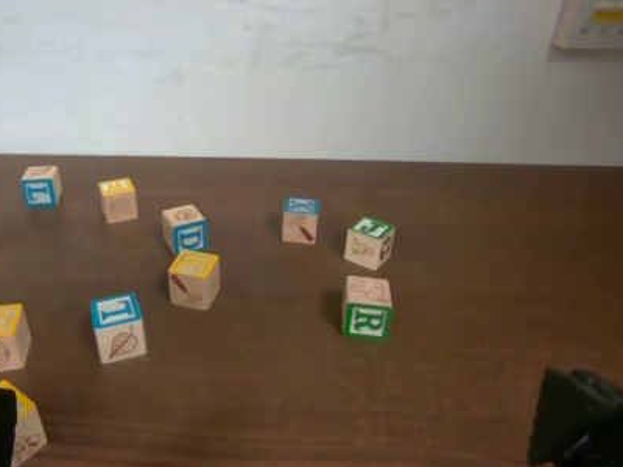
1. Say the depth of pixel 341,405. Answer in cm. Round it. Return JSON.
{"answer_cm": 31}
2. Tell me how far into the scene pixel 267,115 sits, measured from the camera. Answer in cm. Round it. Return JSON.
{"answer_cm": 60}
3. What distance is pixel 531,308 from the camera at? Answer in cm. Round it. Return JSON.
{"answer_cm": 41}
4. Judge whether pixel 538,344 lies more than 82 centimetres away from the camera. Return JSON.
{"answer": false}
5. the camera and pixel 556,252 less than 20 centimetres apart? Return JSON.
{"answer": false}
